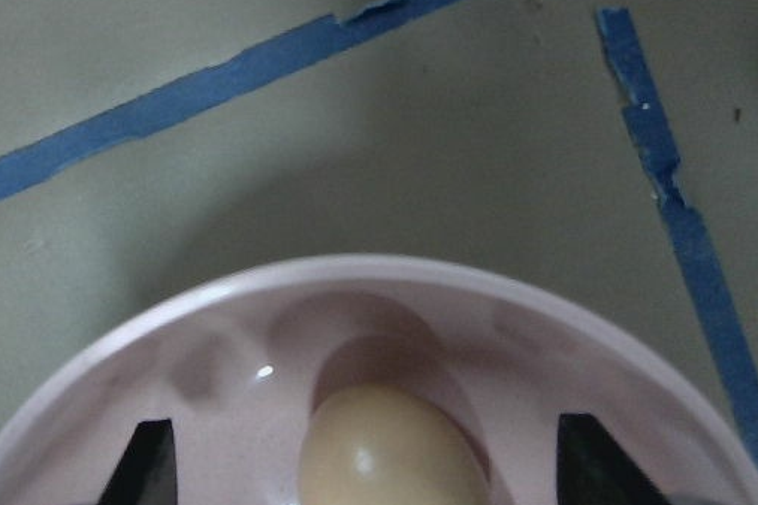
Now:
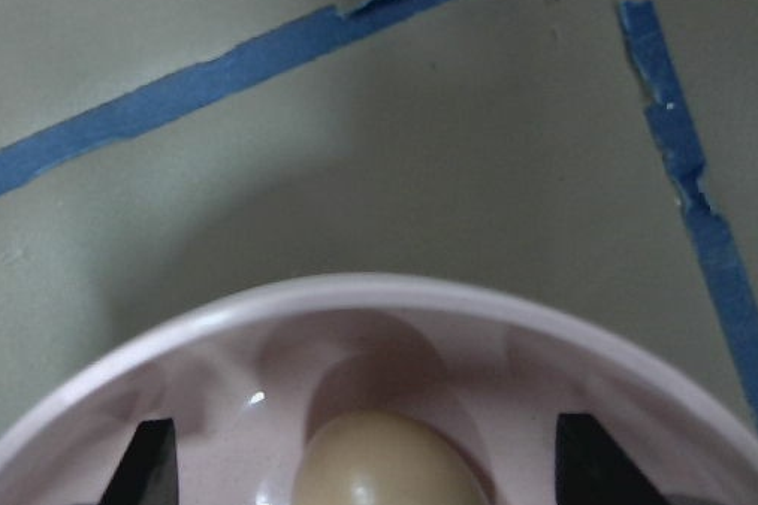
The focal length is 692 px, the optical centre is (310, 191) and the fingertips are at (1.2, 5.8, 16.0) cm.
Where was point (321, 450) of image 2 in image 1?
[326, 422]
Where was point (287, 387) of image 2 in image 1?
[294, 361]
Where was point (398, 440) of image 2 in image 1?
[398, 412]
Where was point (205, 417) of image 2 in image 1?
[214, 389]
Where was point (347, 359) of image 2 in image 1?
[350, 336]
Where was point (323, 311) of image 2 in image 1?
[329, 283]
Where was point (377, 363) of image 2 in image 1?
[378, 341]
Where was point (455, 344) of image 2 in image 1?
[449, 327]
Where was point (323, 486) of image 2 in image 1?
[328, 460]
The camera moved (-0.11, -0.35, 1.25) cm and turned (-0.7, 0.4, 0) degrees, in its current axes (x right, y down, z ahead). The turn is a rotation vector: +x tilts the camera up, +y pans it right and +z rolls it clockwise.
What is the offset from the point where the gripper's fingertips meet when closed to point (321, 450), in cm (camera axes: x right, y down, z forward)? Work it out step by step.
Match in image 1: (326, 422)
Lens distortion: small
Corrected for the turn = (326, 422) rotated by (0.7, -0.4, 0) degrees = (321, 413)
Shift in y = 413 - 450 = -37 px
Pixels from centre = 413 - 191 = 222 px
Depth = (focal length * move down - pixels from centre * move ahead) / shift = (692 * (-0.35) - 222 * 1.25) / (-37) = (-242.2 - 277.5) / (-37) = -519.7 / (-37) = 14.0 cm
Right of the camera = (x - centre x) * depth / focal length = (321 - 310) * 14.0 / 692 = 0.2 cm
Down from the camera = (y - centre y) * depth / focal length = (450 - 191) * 14.0 / 692 = 5.2 cm
Offset = (right, down, depth) - fingertips = (0.2, 5.2, 14.0) - (1.2, 5.8, 16.0) = (-1.0, -0.6, -2.0) cm
Would the fingertips close on that exact spot? yes
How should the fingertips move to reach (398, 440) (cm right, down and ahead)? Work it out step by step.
Match in image 1: (398, 412)
Lens distortion: small
Corrected for the turn = (398, 412) rotated by (0.7, -0.4, 0) degrees = (393, 403)
Shift in y = 403 - 440 = -37 px
Pixels from centre = 403 - 191 = 212 px
Depth = (focal length * move down - pixels from centre * move ahead) / shift = (692 * (-0.35) - 212 * 1.25) / (-37) = (-242.2 - 265) / (-37) = -507.2 / (-37) = 13.7 cm
Right of the camera = (x - centre x) * depth / focal length = (398 - 310) * 13.7 / 692 = 1.7 cm
Down from the camera = (y - centre y) * depth / focal length = (440 - 191) * 13.7 / 692 = 4.9 cm
Offset = (right, down, depth) - fingertips = (1.7, 4.9, 13.7) - (1.2, 5.8, 16.0) = (0.5, -0.9, -2.3) cm
Would the fingertips close on that exact spot? maybe
